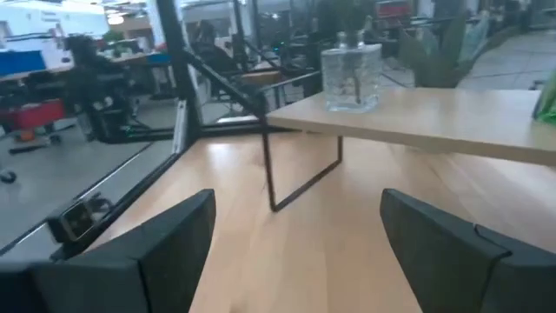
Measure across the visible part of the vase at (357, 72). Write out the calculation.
Physical span ≈ 6.7 cm
Opposite edges: (322, 72), (380, 72)
Span in pixels = 380 − 322 = 58 px
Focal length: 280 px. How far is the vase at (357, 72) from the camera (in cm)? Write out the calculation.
Depth = focal length × physical span ÷ span in pixels = 280 × 6.7 ÷ 58 = 32.3 cm
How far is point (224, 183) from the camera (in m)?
0.517
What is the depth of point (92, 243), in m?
0.400
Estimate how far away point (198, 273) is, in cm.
9.1
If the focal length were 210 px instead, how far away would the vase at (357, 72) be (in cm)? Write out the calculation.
Depth = focal length × physical span ÷ span in pixels = 210 × 6.7 ÷ 58 = 24.3 cm
